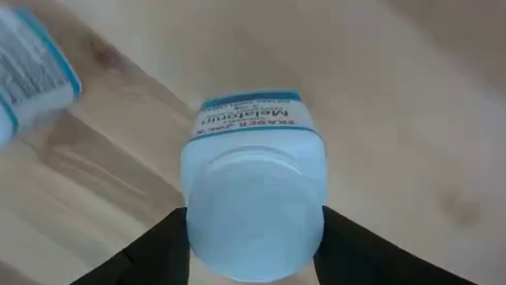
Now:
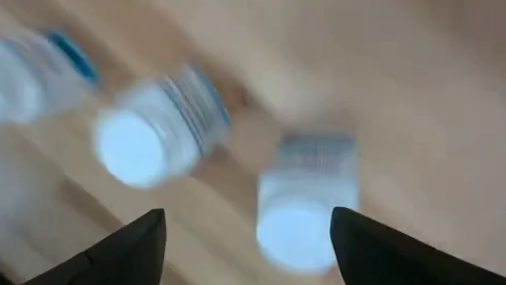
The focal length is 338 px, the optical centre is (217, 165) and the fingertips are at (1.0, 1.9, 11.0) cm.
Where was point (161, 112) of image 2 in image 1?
out of view
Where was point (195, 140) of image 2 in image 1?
[2, 103]
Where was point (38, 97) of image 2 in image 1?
out of view
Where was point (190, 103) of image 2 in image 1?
out of view
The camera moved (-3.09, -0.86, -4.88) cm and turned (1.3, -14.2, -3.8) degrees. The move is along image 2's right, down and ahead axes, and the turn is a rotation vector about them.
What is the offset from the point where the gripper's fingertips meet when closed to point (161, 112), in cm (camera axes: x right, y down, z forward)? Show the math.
Same point in image 1: out of view, so can't triangulate
Depth ≈ 16.1 cm
Right of the camera = (x - centre x) × depth / focal length = (161 - 217) × 16.1 / 338 = -2.7 cm
Down from the camera = (y - centre y) × depth / focal length = (112 - 165) × 16.1 / 338 = -2.5 cm
Offset = (right, down, depth) - fingertips = (-2.7, -2.5, 16.1) - (1.0, 1.9, 11.0) = (-3.7, -4.4, 5.1) cm
Would closing now pinch that exact spot? no
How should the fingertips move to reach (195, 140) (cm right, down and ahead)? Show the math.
Same point in image 1: (2, 103)
Lens distortion: small
With the camera's turn undone = (2, 103) rotated by (-1.3, 14.2, 3.8) degrees = (110, 107)
Shift in x = 110 - 195 = -85 px
Pixels from centre = 110 - 217 = -107 px
Depth = (focal length × move right - pixels from centre × move ahead) / shift = (338 × (-3.09) - (-107) × (-4.88)) / (-85) = (-1044.42 - 522.16) / (-85) = -1566.58 / (-85) = 18.4 cm
Right of the camera = (x - centre x) × depth / focal length = (195 - 217) × 18.4 / 338 = -1.2 cm
Down from the camera = (y - centre y) × depth / focal length = (140 - 165) × 18.4 / 338 = -1.4 cm
Offset = (right, down, depth) - fingertips = (-1.2, -1.4, 18.4) - (1.0, 1.9, 11.0) = (-2.2, -3.3, 7.4) cm
Would closing now pinch that exact spot? no
